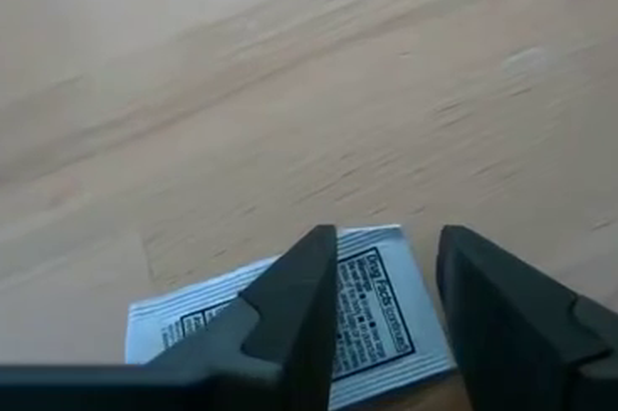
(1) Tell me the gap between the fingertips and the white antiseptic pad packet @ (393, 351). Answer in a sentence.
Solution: The gap between the jaw tips and the white antiseptic pad packet @ (393, 351) is about 21 millimetres.
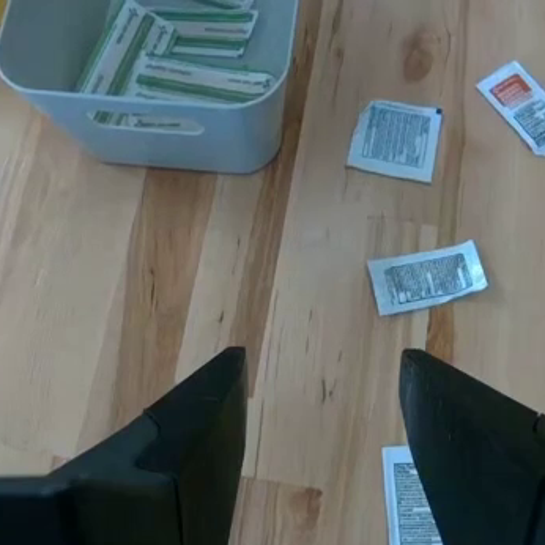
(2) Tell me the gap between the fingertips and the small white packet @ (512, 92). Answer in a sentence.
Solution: The gap between the jaw tips and the small white packet @ (512, 92) is about 279 millimetres.
